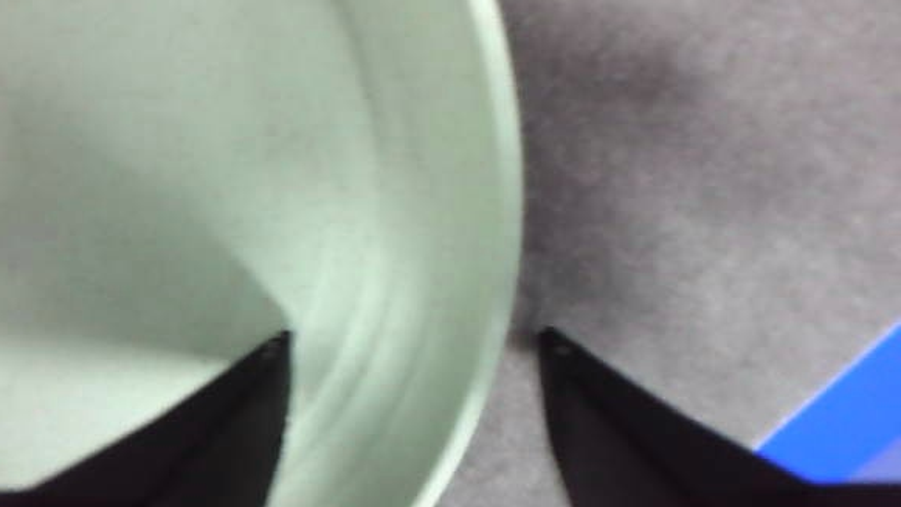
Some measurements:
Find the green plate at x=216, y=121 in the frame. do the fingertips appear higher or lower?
lower
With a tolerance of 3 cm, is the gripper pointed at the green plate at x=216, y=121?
no
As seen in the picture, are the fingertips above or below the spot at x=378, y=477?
above
